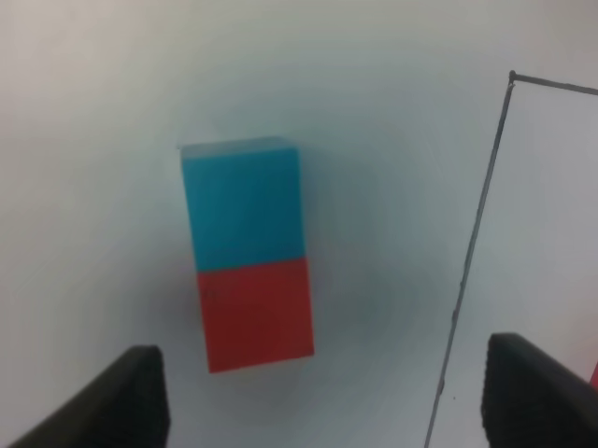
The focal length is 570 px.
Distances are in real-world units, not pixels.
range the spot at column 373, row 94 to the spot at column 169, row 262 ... 4 inches
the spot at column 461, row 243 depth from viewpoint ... 10 inches
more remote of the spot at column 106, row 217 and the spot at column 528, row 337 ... the spot at column 528, row 337
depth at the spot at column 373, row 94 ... 9 inches
